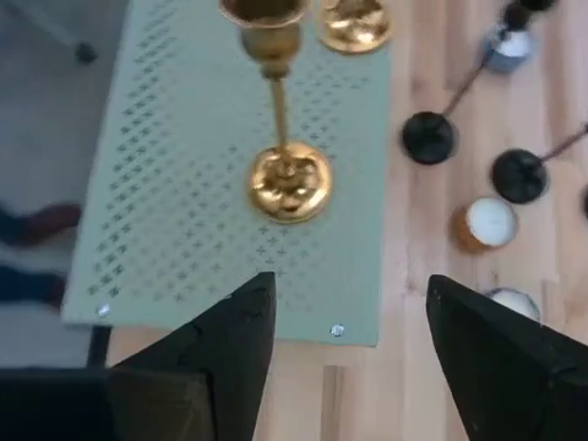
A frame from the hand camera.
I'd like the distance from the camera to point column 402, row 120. around 48.5 centimeters
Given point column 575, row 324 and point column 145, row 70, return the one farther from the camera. point column 575, row 324
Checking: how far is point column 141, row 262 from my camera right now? around 30.0 centimeters
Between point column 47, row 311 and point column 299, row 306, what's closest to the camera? point column 299, row 306
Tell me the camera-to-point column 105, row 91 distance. around 143.5 centimeters
